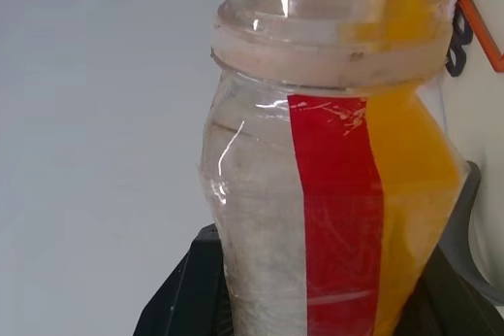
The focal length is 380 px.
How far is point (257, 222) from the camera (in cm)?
5.8
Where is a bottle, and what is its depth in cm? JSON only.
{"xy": [357, 214], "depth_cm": 5.5}
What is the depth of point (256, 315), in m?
0.068
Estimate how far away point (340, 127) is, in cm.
5.7
